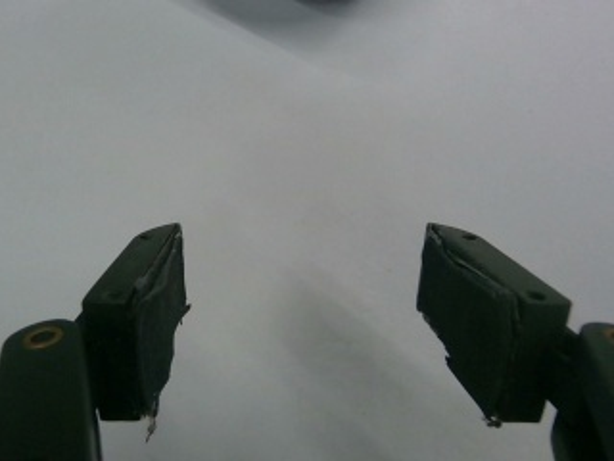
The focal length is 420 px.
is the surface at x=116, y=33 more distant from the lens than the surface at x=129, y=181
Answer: Yes
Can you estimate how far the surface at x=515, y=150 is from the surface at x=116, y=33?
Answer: About 19.4 centimeters
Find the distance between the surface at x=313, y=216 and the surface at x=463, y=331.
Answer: About 8.6 centimeters
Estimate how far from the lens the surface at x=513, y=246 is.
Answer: About 16.1 centimeters
